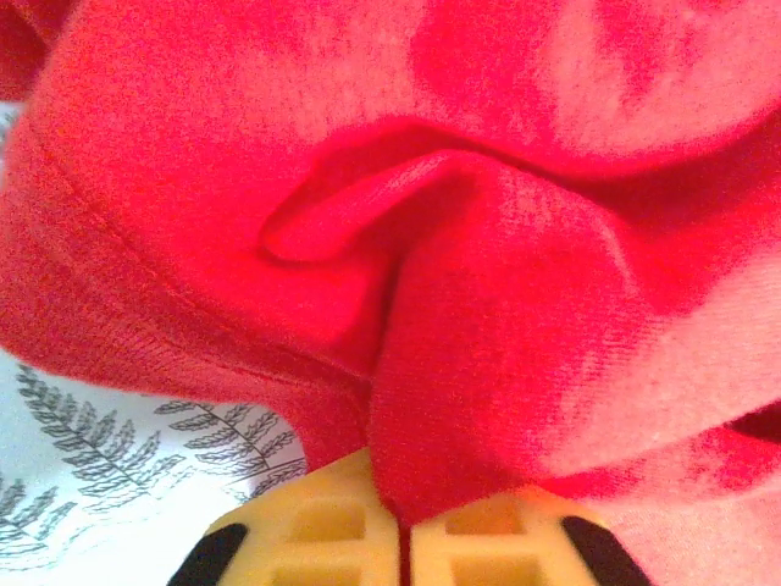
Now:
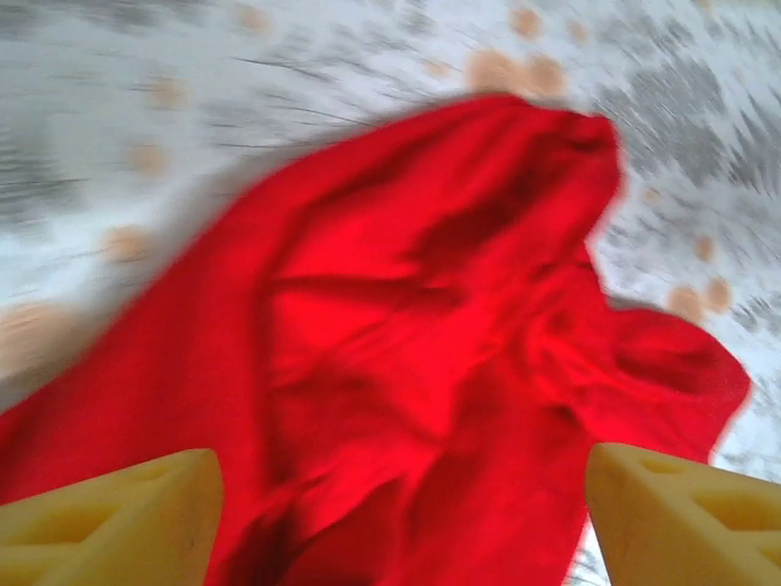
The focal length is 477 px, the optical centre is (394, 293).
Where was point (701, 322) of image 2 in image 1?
out of view
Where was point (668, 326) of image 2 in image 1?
out of view
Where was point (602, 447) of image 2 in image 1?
on the gripper
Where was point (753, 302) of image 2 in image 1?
out of view
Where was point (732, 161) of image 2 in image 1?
out of view
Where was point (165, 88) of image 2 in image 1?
out of view
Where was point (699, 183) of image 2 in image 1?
out of view
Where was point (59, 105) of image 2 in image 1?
out of view
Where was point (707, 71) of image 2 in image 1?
out of view
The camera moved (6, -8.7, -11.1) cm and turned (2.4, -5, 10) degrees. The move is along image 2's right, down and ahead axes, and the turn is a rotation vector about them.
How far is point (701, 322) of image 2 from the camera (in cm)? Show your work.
Match in image 1: out of view, so can't triangulate
Depth by eye ≈ 36.3 cm
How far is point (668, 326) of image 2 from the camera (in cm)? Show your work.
Match in image 1: out of view, so can't triangulate
Depth by eye ≈ 33.6 cm
